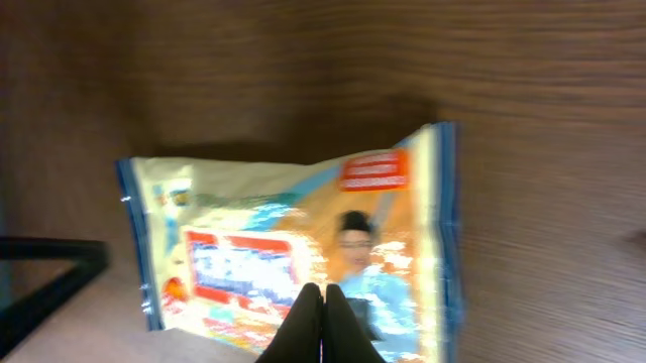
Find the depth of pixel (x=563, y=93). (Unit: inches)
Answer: 5.4
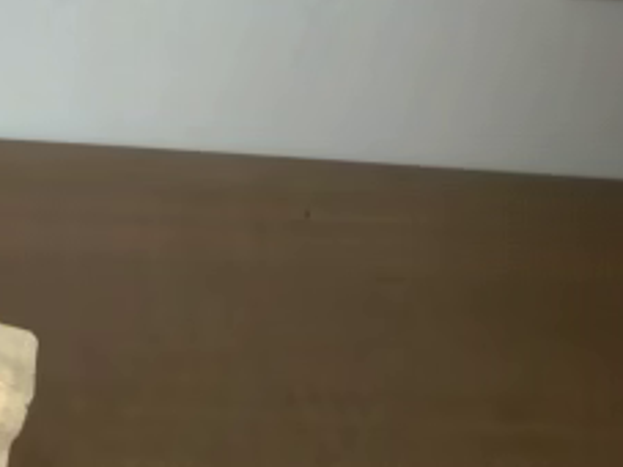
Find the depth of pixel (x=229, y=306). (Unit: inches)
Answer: 18.2
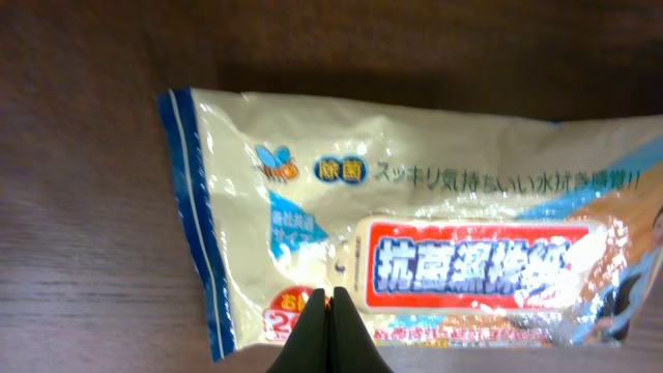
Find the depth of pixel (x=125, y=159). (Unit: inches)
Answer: 5.6
